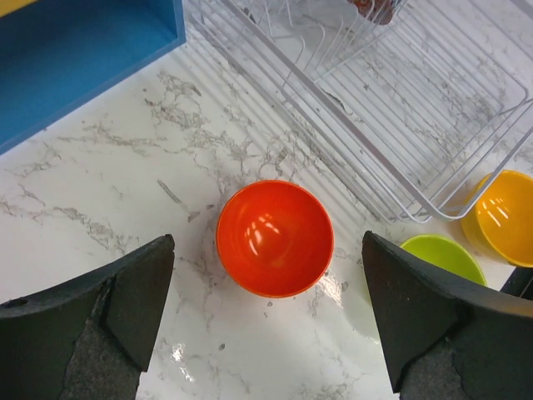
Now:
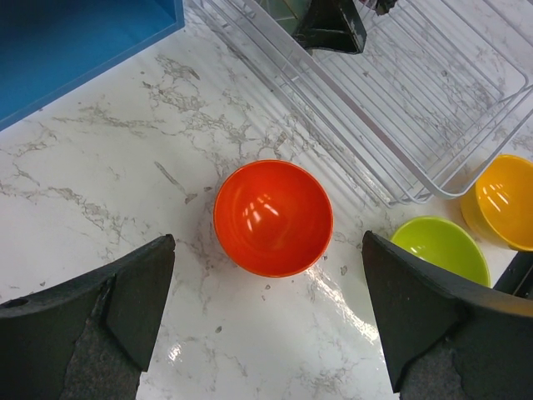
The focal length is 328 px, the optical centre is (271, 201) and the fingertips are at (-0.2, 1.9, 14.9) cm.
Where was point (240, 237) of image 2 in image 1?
[242, 255]
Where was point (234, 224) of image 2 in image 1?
[236, 243]
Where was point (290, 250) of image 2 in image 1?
[291, 268]
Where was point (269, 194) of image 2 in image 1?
[270, 213]
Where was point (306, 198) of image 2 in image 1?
[307, 217]
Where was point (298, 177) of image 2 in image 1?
[299, 196]
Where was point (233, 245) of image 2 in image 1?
[235, 263]
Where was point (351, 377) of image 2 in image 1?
[352, 392]
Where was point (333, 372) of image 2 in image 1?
[334, 388]
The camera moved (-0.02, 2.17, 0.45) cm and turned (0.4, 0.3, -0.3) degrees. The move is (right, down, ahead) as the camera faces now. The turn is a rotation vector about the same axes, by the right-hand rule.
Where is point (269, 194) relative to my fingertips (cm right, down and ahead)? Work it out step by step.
Match in image 1: (270, 213)
Lens distortion: small
With the camera's turn undone = (270, 213) rotated by (-0.4, -0.3, 0.3) degrees = (268, 215)
Disparity in y = 215 - 194 = 21 px
Pixels from centre = 215 - 201 = 14 px
Depth = (focal length × move down - pixels from centre × move ahead) / disparity = (328 × 2.17 - 14 × 0.45) / 21 = (711.76 - 6.3) / 21 = 705.46 / 21 = 33.6 cm
Right of the camera = (x - centre x) × depth / focal length = (269 - 271) × 33.6 / 328 = -0.2 cm
Down from the camera = (y - centre y) × depth / focal length = (194 - 201) × 33.6 / 328 = -0.7 cm
From the fingertips = (right, down, depth) - fingertips = (-0.2, -0.7, 33.6) - (-0.2, 1.9, 14.9) = (0.0, -2.6, 18.7) cm
Between the fingers? no
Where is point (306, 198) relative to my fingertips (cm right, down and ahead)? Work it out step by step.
Match in image 1: (307, 217)
Lens distortion: small
With the camera's turn undone = (307, 217) rotated by (-0.4, -0.3, 0.3) degrees = (305, 219)
Disparity in y = 219 - 198 = 21 px
Pixels from centre = 219 - 201 = 18 px
Depth = (focal length × move down - pixels from centre × move ahead) / disparity = (328 × 2.17 - 18 × 0.45) / 21 = (711.76 - 8.1) / 21 = 703.66 / 21 = 33.5 cm
Right of the camera = (x - centre x) × depth / focal length = (306 - 271) × 33.5 / 328 = 3.6 cm
Down from the camera = (y - centre y) × depth / focal length = (198 - 201) × 33.5 / 328 = -0.3 cm
From the fingertips = (right, down, depth) - fingertips = (3.6, -0.3, 33.5) - (-0.2, 1.9, 14.9) = (3.8, -2.2, 18.6) cm
Between the fingers? no
